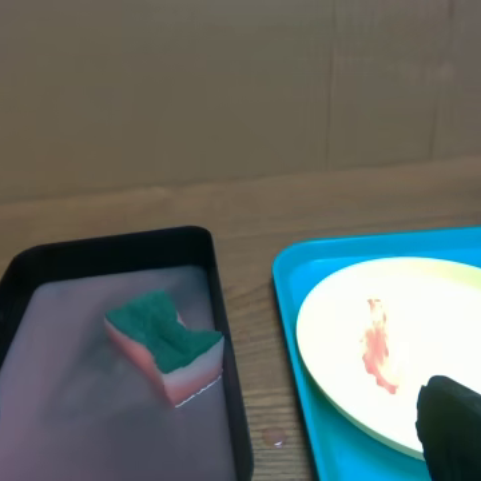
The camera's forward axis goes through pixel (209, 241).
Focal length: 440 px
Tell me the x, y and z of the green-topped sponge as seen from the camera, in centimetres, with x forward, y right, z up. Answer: [29.3, -2.3, -7.5]
